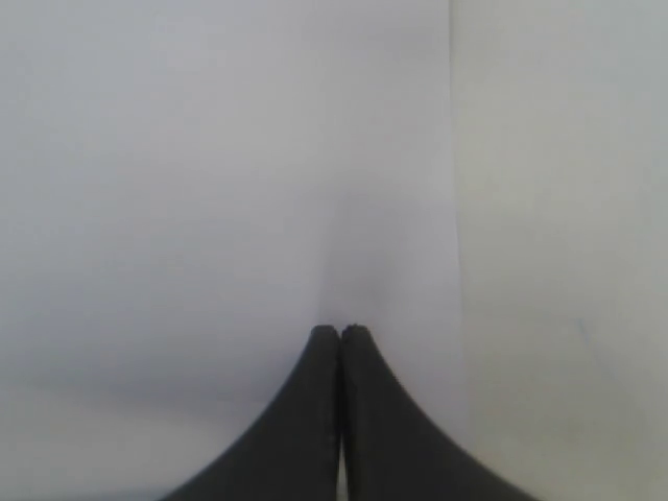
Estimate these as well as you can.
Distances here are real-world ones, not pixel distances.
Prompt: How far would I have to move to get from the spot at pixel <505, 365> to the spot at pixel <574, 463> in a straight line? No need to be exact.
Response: 3 cm

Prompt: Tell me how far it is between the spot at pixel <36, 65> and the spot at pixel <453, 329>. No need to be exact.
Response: 12 cm

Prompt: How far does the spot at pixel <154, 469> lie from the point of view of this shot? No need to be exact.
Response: 12 cm

